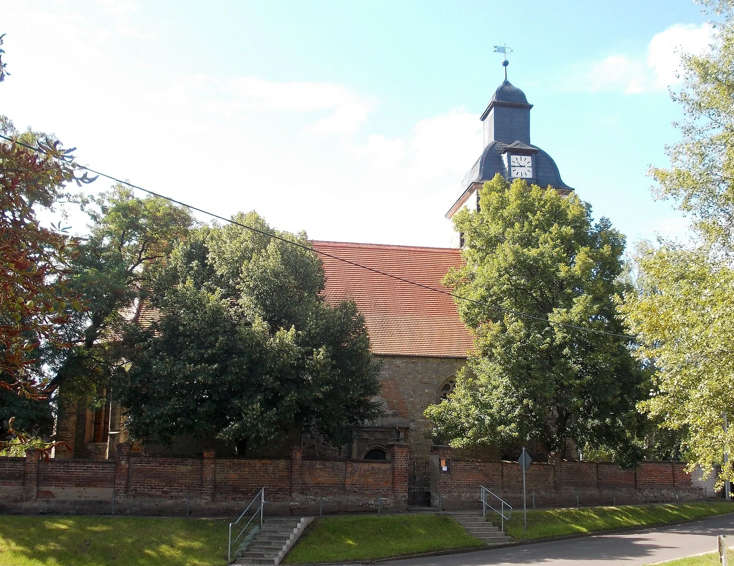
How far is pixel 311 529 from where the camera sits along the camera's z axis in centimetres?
1835

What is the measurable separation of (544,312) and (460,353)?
171 inches

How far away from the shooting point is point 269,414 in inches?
714

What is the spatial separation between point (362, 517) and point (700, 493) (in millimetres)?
15057

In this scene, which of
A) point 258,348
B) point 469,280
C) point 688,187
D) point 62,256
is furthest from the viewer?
point 469,280

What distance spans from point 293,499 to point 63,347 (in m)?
14.2

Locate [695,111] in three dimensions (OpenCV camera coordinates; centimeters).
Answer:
(743, -388, 1582)

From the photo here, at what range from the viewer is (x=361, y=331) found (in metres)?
21.2

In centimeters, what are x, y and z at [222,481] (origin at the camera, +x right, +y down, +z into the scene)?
(-406, 556, 1956)

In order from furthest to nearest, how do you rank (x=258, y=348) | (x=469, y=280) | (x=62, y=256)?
(x=469, y=280), (x=258, y=348), (x=62, y=256)

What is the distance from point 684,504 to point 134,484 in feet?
62.4

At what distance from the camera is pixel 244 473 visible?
64.7ft

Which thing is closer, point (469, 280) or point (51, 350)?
point (51, 350)

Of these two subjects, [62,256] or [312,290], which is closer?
[62,256]

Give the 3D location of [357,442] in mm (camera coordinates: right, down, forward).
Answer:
(-329, 5613, 24571)

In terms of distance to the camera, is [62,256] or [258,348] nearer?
[62,256]

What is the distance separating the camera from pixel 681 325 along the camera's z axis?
13.3 meters

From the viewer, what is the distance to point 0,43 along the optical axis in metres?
6.93

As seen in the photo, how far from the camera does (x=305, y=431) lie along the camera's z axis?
68.9ft

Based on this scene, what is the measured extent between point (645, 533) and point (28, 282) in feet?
65.5

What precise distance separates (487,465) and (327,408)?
6347mm

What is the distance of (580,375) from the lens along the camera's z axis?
2237cm

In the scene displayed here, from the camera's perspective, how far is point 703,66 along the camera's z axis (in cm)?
1535
